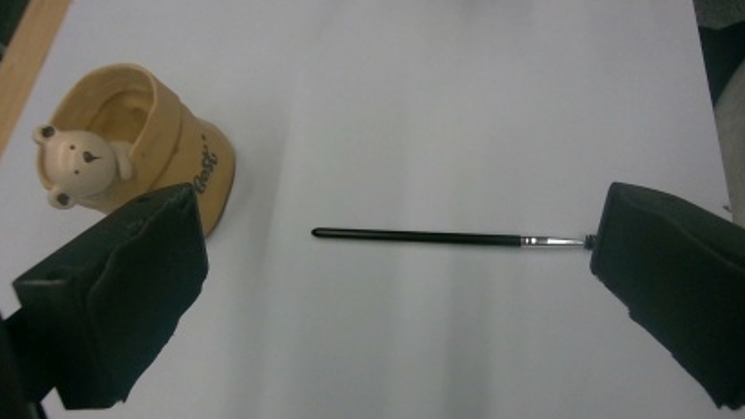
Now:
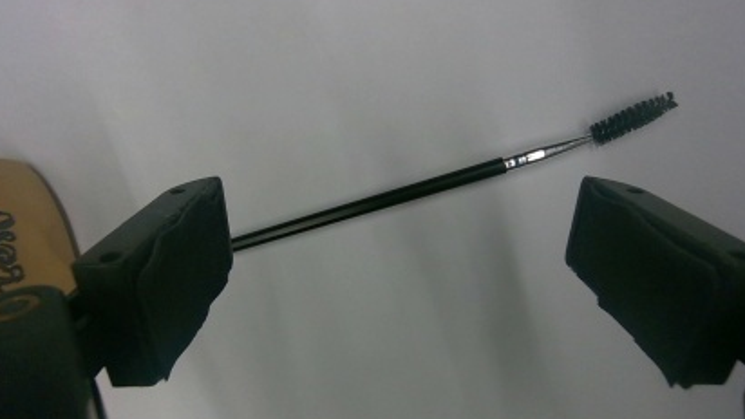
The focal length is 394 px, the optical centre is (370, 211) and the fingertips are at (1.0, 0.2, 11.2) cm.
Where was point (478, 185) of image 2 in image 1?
[497, 248]
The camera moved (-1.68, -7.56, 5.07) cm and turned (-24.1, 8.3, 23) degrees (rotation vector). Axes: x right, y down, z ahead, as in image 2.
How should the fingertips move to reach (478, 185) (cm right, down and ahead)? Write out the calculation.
Same point in image 1: (497, 248)
Lens distortion: small
Without the rotation = (497, 248) rotated by (24.1, -8.3, -23) degrees = (414, 39)
Shift in y = 39 - 185 = -146 px
Pixels from centre = 39 - 211 = -172 px
Depth = (focal length · move down - pixels from centre · move ahead) / shift = (394 · (-7.56) - (-172) · 5.07) / (-146) = (-2978.64 - (-872.04)) / (-146) = -2106.6 / (-146) = 14.4 cm
Right of the camera = (x - centre x) · depth / focal length = (478 - 370) · 14.4 / 394 = 3.9 cm
Down from the camera = (y - centre y) · depth / focal length = (185 - 211) · 14.4 / 394 = -1.0 cm
From the fingertips = (right, down, depth) - fingertips = (3.9, -1.0, 14.4) - (1.0, 0.2, 11.2) = (2.9, -1.2, 3.2) cm
Is that point where the fingertips would close? no
